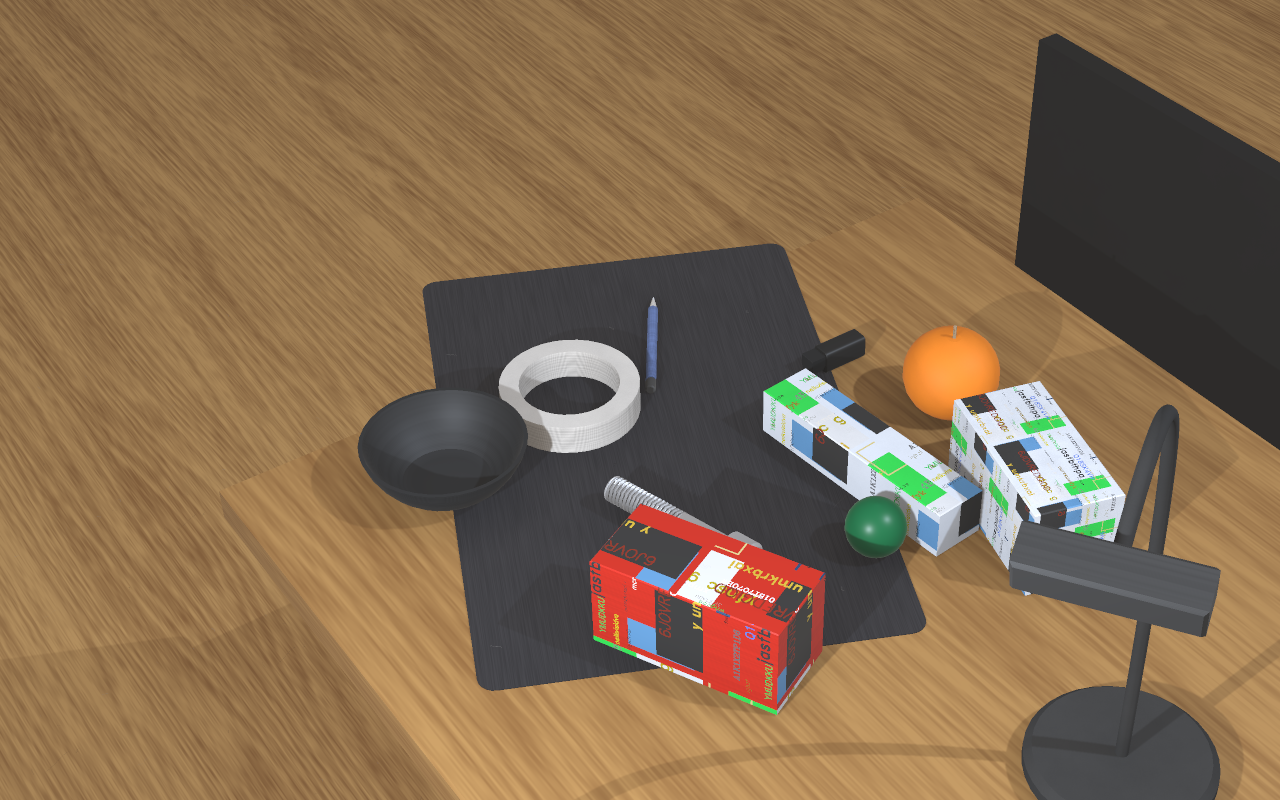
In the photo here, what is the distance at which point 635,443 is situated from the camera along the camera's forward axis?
1.54 meters

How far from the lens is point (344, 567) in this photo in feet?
4.75

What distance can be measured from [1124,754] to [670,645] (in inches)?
11.47

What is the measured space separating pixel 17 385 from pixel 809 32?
5.278 ft

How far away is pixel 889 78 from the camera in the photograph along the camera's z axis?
3751 mm

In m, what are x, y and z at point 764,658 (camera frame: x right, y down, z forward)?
(0.078, 0.162, 1.303)

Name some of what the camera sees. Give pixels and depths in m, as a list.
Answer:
- box (1030, 467): 1.400 m

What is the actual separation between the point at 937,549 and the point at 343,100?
2.50 metres

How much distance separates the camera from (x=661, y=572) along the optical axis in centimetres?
133.0

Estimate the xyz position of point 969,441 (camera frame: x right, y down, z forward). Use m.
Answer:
(0.229, 0.029, 1.447)

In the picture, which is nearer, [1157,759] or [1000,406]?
[1157,759]

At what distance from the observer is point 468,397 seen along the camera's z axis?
1533mm

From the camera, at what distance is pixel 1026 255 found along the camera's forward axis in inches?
75.41

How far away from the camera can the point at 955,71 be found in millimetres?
3764

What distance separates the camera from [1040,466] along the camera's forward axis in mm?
1400

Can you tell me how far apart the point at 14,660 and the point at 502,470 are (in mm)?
1394

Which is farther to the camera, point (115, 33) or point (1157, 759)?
point (115, 33)

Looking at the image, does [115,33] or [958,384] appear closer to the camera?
[958,384]
